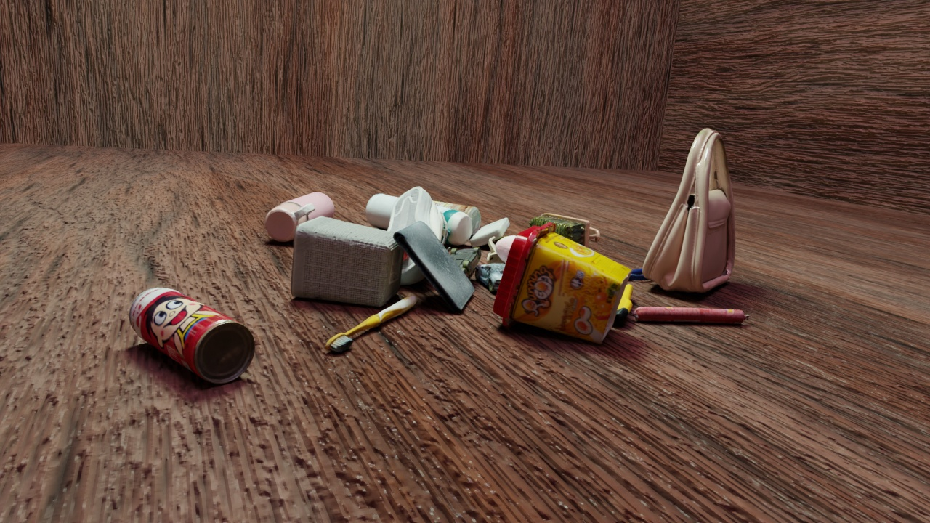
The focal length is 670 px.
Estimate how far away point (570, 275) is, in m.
0.690
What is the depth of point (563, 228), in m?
1.192
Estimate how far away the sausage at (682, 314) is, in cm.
82.0
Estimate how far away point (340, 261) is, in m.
0.768
